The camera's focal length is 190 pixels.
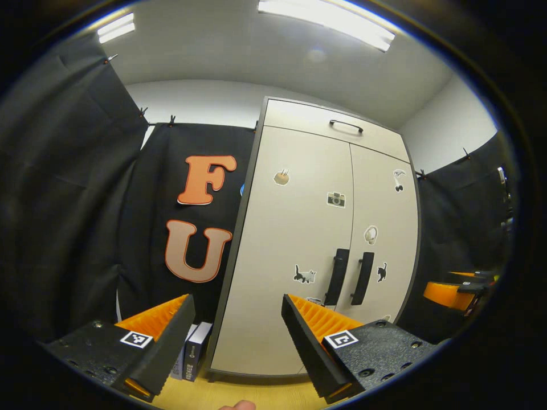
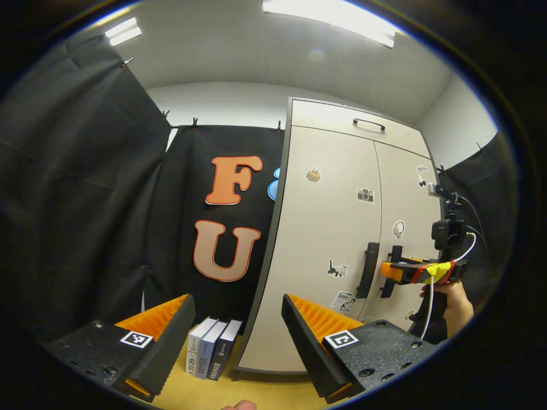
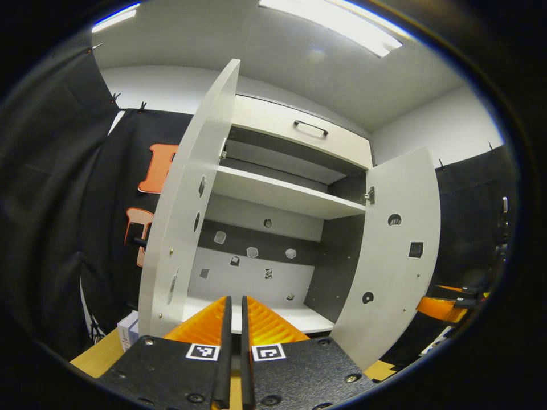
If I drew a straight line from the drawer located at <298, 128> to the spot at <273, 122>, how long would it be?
Roughly 8.0 cm in a straight line.

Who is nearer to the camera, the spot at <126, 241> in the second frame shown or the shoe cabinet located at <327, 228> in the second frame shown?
Looks like the shoe cabinet located at <327, 228> in the second frame shown.

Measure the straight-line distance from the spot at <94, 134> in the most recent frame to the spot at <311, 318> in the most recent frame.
Around 123.8 cm, point to point.

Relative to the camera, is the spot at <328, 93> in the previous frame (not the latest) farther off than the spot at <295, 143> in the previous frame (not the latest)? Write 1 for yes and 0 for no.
1

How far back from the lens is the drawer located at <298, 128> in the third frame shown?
It's 50.2 cm away.

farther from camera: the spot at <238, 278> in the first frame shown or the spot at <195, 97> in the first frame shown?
The more distant is the spot at <195, 97> in the first frame shown.

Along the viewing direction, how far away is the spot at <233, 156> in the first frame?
Roughly 87.9 cm from the viewpoint.

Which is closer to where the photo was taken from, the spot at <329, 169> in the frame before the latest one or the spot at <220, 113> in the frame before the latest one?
Looks like the spot at <329, 169> in the frame before the latest one.

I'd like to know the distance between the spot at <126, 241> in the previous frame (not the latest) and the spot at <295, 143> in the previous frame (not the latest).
Estimated: 74.1 cm.

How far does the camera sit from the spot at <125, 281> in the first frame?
Roughly 57.2 cm.

